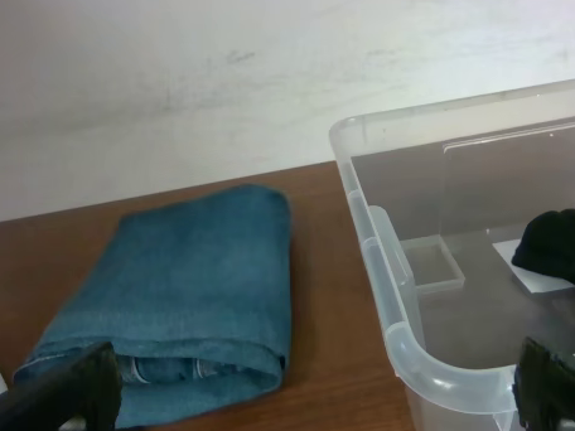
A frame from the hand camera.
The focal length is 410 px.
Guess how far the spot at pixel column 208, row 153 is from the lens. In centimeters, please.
62.4 centimeters.
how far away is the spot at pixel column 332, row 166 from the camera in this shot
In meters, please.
0.609 meters.
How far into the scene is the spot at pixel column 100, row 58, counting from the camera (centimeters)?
56.2 centimeters.
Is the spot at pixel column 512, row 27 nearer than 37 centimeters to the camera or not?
No.
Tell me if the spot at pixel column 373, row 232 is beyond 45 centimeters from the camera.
No.
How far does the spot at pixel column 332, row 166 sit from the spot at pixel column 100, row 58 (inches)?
13.6 inches.
